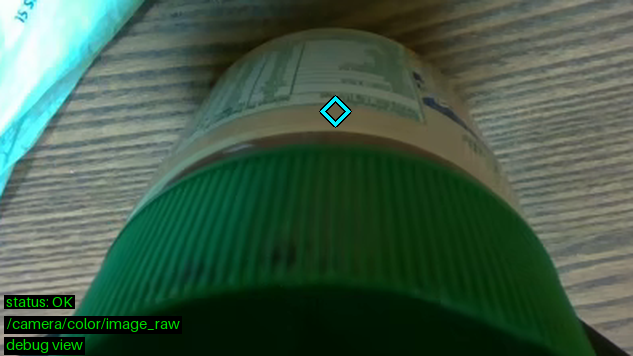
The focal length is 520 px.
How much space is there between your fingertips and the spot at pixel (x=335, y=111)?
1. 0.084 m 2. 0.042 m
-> 2
